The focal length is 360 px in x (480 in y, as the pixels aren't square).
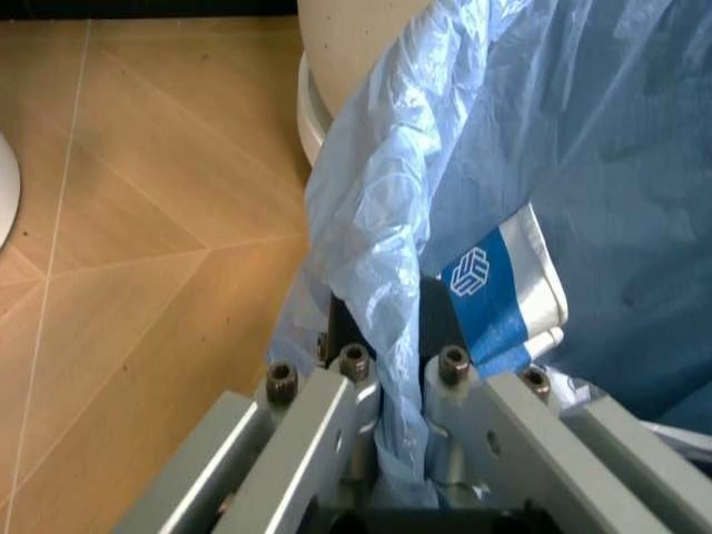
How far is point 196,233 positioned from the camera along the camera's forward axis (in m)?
0.500

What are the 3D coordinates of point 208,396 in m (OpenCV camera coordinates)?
(-0.166, 0.111, 0.412)

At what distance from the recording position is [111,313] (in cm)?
43.3

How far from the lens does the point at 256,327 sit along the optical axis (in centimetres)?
45.8

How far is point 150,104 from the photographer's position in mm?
589

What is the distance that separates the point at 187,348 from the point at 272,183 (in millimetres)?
228

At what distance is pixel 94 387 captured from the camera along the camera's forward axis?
15.53 inches

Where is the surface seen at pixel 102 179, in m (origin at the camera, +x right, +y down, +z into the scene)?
(-0.359, -0.095, 0.511)

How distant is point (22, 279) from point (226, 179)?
26.3cm

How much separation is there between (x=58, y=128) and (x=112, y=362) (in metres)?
0.319

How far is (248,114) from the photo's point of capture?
0.615 m

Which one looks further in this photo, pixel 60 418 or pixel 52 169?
pixel 52 169

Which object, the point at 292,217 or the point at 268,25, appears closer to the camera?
the point at 292,217

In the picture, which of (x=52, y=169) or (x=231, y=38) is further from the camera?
(x=231, y=38)

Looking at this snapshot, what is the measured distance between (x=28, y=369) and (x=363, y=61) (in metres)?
0.438

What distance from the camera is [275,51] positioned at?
2.297ft

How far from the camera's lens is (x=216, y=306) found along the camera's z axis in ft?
1.508

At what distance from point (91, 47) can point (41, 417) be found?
493 millimetres

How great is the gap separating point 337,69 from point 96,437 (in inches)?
15.32

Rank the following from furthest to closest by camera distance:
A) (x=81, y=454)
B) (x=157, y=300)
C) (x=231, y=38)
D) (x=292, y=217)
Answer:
(x=231, y=38) → (x=292, y=217) → (x=157, y=300) → (x=81, y=454)

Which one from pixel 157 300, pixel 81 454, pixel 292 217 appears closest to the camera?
pixel 81 454

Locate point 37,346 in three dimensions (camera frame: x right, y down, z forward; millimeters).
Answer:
(-357, 67, 402)

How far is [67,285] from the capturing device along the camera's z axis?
1.435 ft
